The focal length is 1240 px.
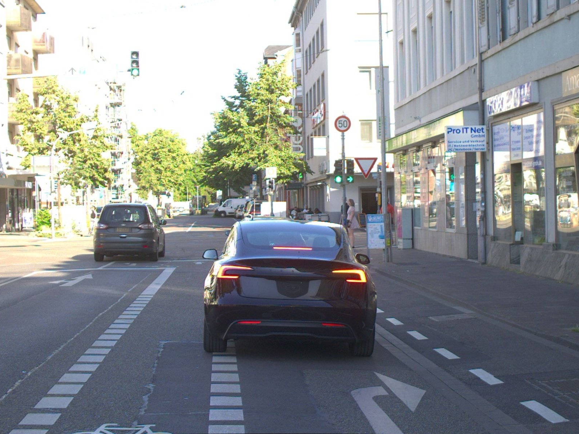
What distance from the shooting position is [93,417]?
9.48 metres

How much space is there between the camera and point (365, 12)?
7210cm

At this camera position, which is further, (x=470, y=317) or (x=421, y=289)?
(x=421, y=289)

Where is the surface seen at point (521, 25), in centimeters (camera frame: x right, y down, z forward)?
(489, -401, 2622)

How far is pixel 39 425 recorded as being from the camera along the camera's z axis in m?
8.99

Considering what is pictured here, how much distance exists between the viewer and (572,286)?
22055 mm

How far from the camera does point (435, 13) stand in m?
37.4

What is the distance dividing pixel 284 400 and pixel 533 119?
16739 millimetres

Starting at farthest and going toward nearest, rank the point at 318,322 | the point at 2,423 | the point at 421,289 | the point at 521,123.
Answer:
the point at 521,123, the point at 421,289, the point at 318,322, the point at 2,423

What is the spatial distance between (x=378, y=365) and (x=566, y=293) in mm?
8416

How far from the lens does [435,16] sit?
37.5m

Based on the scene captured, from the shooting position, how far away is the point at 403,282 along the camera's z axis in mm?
26043

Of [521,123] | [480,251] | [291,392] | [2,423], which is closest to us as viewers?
[2,423]

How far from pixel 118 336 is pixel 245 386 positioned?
14.8 ft

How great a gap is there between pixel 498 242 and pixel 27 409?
20789 millimetres

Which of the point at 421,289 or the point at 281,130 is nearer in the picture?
the point at 421,289

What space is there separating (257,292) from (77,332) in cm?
439

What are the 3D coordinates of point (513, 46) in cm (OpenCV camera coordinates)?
(490, -369, 2716)

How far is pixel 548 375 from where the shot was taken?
11.5 meters

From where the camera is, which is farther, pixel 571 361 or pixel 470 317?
pixel 470 317

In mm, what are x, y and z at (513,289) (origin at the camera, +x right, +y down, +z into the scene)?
(3947, 1263, 21940)

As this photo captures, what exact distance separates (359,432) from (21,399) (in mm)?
3012

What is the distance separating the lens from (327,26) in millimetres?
79467
